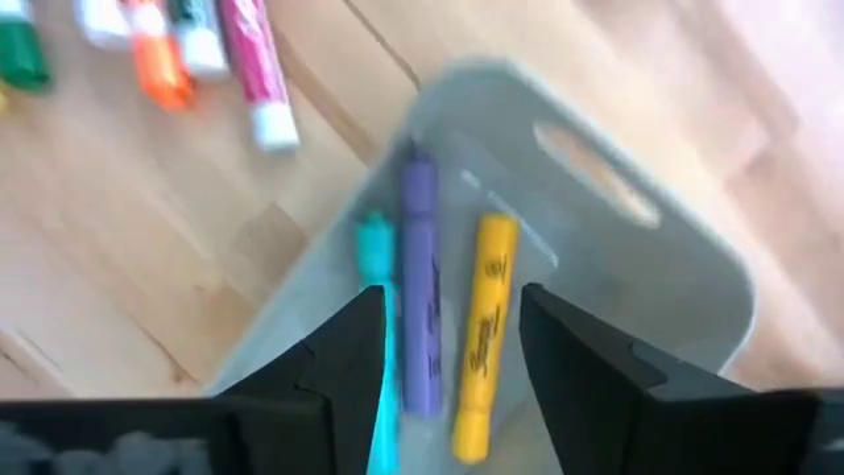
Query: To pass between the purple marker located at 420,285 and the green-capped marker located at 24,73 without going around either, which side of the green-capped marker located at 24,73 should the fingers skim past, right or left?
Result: right
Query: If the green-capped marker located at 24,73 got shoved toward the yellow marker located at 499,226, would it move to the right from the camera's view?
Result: yes
